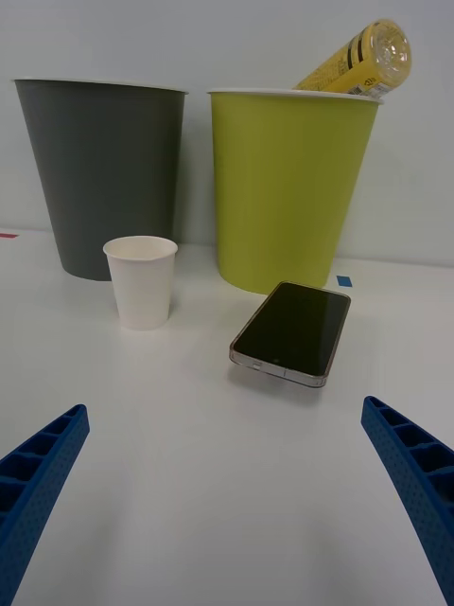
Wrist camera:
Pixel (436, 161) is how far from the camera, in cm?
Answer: roughly 53.5 centimeters
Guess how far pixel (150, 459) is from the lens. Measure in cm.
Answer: roughly 24.7 centimeters
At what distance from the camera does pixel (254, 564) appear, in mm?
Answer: roughly 192 millimeters
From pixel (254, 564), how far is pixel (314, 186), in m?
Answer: roughly 0.353 meters
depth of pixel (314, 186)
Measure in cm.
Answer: roughly 40.8 centimeters
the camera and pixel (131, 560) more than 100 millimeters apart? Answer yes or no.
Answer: yes
